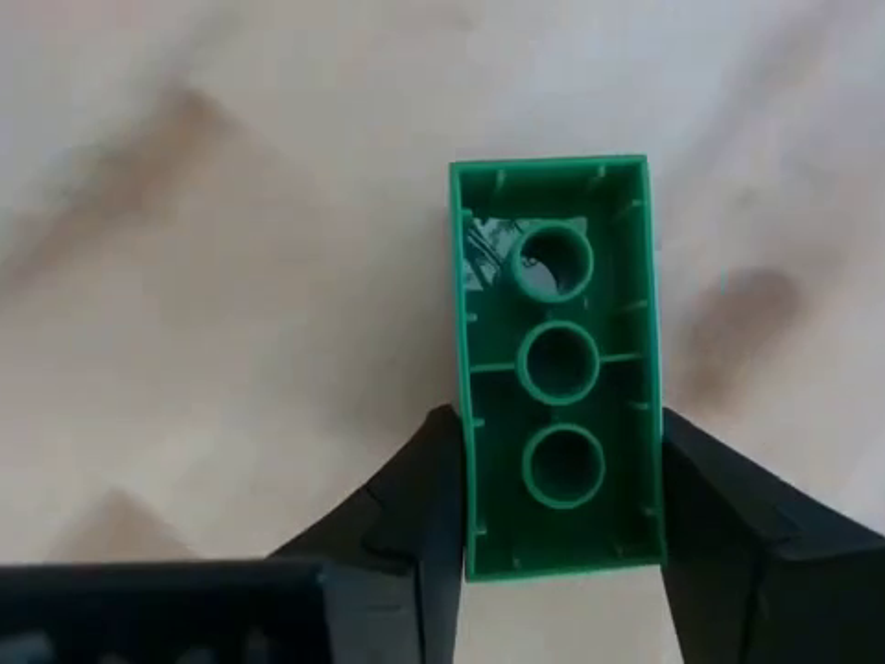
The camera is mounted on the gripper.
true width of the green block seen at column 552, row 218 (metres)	0.030
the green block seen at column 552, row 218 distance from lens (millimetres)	101
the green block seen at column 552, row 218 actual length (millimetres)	62
